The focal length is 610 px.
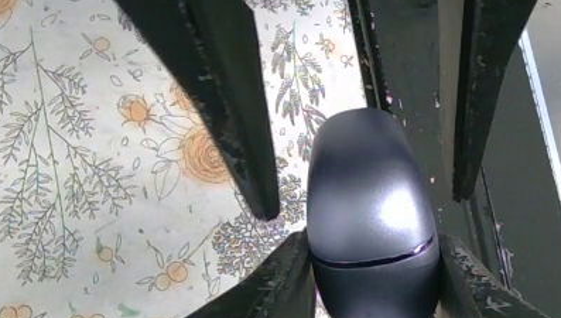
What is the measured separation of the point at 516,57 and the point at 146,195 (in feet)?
0.95

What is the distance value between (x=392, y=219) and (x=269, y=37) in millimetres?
324

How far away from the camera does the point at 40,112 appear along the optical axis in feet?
1.29

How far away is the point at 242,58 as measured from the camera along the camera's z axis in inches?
5.29

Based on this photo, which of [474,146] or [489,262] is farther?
[489,262]

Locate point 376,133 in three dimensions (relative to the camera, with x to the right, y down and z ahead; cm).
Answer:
(2.2, -0.6, 13.6)

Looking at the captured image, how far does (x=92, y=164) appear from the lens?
0.39 meters

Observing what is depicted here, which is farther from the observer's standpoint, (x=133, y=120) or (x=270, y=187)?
(x=133, y=120)

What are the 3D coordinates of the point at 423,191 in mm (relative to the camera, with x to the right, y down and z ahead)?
(30, 7, 126)

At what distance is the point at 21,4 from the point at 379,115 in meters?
0.33

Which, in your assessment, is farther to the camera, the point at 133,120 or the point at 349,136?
the point at 133,120

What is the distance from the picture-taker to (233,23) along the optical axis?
131mm

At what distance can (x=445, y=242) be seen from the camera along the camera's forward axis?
0.13 m

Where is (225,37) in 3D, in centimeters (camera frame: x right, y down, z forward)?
(-1.0, -2.4, 12.3)

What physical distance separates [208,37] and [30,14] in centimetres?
33.1

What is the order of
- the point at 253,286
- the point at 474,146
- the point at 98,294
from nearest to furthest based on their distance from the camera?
the point at 253,286, the point at 474,146, the point at 98,294

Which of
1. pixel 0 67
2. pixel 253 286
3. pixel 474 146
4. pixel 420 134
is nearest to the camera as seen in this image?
pixel 253 286

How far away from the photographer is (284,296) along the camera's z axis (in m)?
0.10

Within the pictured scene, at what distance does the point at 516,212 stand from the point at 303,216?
156 millimetres

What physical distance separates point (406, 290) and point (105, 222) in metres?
0.29

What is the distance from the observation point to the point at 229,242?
1.277ft

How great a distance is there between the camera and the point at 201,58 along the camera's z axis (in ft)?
0.38

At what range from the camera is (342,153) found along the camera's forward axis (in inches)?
5.15
